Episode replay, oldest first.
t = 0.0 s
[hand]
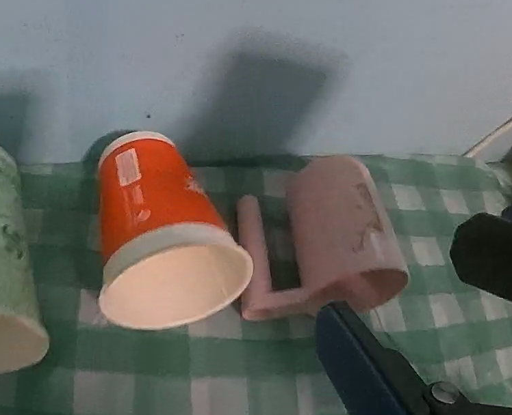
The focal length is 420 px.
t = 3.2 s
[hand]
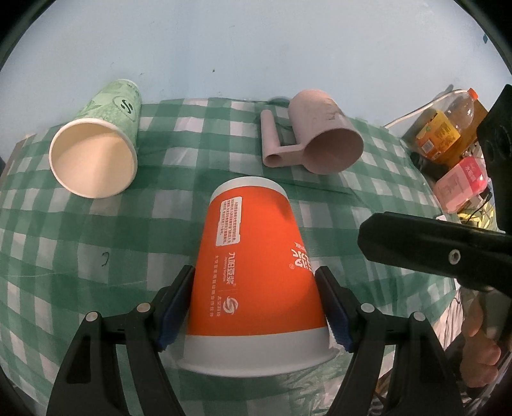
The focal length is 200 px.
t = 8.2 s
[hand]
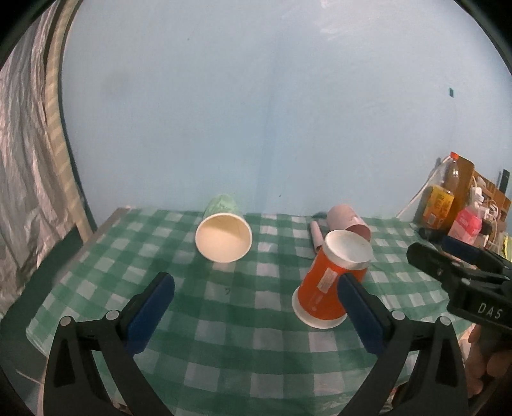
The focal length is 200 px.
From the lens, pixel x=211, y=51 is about 0.277 metres away.
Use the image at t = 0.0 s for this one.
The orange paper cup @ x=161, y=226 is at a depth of 0.208 metres.
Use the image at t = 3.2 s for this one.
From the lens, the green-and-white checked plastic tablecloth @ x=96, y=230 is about 0.132 metres away.
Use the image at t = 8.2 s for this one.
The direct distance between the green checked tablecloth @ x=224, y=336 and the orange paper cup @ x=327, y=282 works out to 0.134 metres.
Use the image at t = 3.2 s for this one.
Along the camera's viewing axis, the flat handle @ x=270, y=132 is 0.213 metres out.
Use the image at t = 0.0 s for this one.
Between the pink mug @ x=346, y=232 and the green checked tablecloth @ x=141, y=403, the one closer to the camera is the green checked tablecloth.
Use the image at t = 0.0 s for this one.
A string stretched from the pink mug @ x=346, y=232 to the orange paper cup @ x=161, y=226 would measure 0.117 metres.
